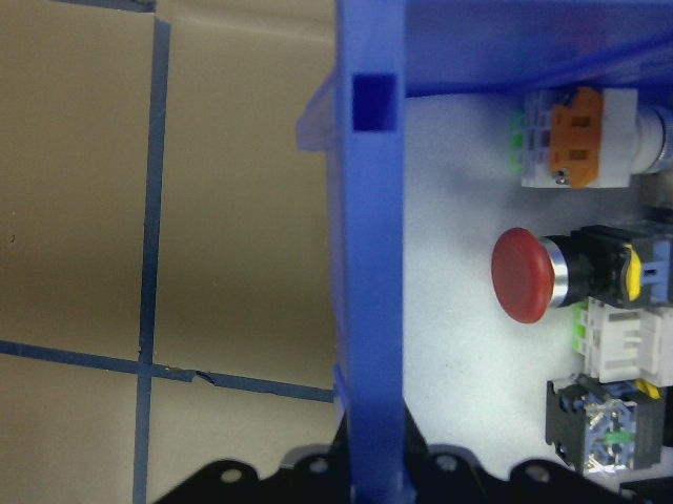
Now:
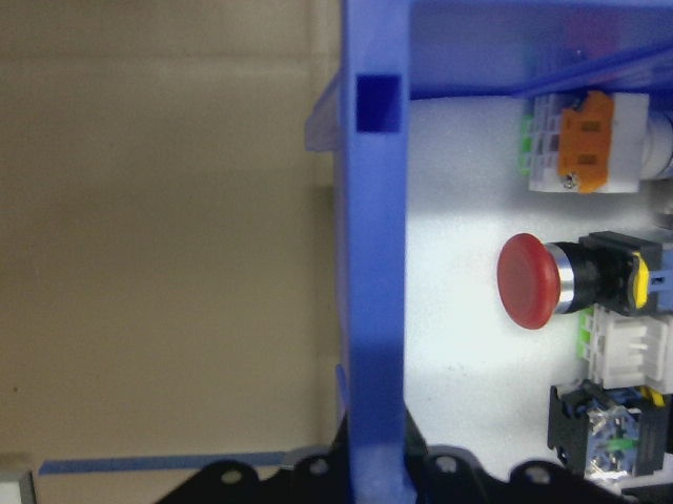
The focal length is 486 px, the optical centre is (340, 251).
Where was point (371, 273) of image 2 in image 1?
moved
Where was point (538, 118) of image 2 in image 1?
moved
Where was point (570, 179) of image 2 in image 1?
moved
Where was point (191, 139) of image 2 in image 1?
out of view
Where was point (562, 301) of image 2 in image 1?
moved
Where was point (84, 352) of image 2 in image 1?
out of view
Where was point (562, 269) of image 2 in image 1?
moved
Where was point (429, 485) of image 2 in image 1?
on the gripper
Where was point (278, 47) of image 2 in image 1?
out of view
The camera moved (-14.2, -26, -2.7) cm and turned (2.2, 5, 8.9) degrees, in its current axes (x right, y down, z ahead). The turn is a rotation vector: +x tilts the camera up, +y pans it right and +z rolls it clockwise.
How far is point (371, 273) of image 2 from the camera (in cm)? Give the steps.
Same point in image 1: it moved, so can't triangulate
Depth by eye ≈ 10.0 cm
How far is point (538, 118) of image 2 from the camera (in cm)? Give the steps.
Same point in image 1: it moved, so can't triangulate
Depth by eye ≈ 23.8 cm
